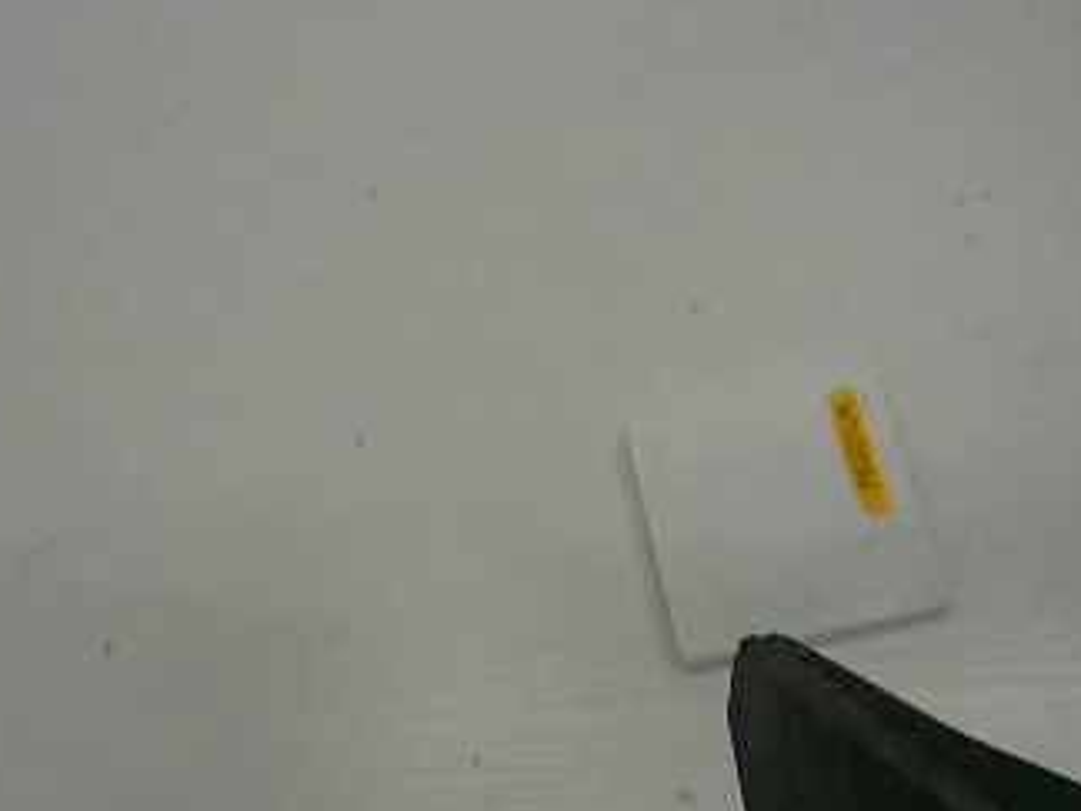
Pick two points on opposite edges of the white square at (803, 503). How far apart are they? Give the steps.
Physical size: about 7.6 cm
Edge pixels: (650, 541), (913, 477)
Size in the image = sqrt((913 - 650)^2 + (541 - 477)^2) = 271 px
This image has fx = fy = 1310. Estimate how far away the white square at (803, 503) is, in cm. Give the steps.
Distance from the camera = focal length * physical size / size in the image = 1310 * 7.6 / 271 = 36.7 cm
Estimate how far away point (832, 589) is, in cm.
36.9
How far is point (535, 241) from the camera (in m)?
0.429
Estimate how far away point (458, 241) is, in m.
0.437
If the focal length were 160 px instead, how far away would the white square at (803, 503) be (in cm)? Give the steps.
Distance from the camera = focal length * physical size / size in the image = 160 * 7.6 / 271 = 4.5 cm
